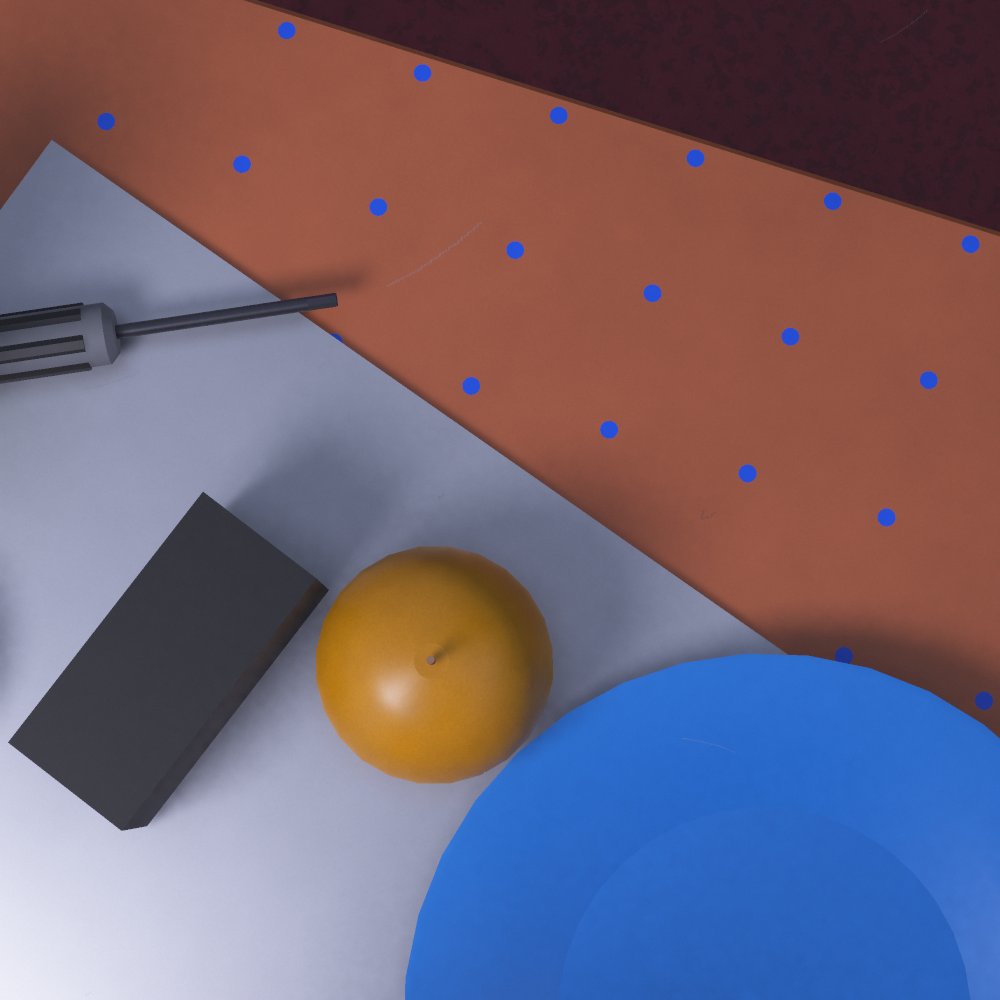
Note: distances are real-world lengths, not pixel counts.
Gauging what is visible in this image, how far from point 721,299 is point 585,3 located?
0.74 meters

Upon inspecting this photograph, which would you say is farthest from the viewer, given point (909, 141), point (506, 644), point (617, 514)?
point (909, 141)

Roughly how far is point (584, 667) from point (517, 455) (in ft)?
0.25

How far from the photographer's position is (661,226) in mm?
925

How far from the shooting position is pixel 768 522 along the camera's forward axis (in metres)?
0.91

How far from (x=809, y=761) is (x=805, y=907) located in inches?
1.93

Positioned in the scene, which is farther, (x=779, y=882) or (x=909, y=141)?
(x=909, y=141)

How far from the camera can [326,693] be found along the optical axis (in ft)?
2.81

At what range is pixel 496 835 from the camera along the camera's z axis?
34.77 inches

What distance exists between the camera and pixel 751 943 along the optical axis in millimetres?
894

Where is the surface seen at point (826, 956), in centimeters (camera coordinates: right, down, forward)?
(10.9, 15.3, 89.4)

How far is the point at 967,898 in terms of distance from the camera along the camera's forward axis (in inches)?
35.13

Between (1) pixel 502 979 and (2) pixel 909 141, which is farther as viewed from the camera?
(2) pixel 909 141

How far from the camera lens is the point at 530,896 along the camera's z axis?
890 millimetres

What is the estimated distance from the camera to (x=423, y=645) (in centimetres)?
83.7

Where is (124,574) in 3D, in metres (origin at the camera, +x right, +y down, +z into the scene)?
(-0.128, 0.025, 0.911)

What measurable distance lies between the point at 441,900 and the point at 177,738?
0.10 m
